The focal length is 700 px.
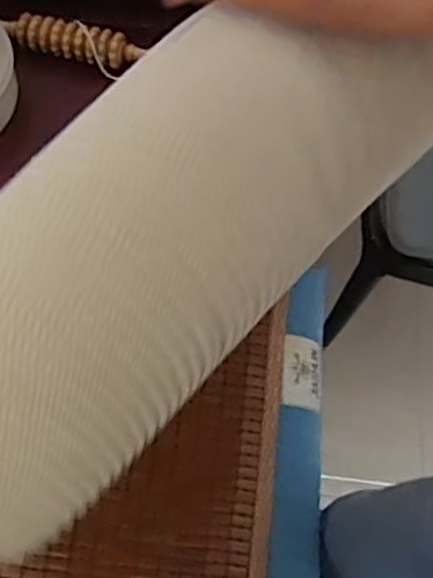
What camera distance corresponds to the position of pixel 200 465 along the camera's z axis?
1004mm

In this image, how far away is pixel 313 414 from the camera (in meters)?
1.10

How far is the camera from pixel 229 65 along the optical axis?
0.42 m

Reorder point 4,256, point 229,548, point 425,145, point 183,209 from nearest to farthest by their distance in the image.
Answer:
point 4,256 < point 183,209 < point 425,145 < point 229,548

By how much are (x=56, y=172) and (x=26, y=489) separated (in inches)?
6.88

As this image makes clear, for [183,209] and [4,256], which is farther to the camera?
[183,209]

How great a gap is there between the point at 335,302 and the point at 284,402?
9.97 inches

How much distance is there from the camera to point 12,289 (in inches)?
13.69

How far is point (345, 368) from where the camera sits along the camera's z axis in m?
1.81

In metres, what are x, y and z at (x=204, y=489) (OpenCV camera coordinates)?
(-0.018, 0.292, 0.993)

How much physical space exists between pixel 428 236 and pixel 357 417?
860mm

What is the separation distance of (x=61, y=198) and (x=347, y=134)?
190 mm

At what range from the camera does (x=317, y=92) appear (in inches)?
16.96

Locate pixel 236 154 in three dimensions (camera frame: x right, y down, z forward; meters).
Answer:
(0.011, -0.075, 0.411)

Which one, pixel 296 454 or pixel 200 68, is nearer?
pixel 200 68

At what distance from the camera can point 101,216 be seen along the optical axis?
0.38 meters

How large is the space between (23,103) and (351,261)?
0.62 m

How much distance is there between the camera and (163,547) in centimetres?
94.6

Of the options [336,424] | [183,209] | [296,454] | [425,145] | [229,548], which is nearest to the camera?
[183,209]

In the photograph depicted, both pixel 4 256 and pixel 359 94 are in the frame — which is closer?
pixel 4 256

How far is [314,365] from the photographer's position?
3.744 feet

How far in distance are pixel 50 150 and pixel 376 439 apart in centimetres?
170.7

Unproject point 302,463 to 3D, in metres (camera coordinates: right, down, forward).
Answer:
(0.131, 0.270, 1.063)
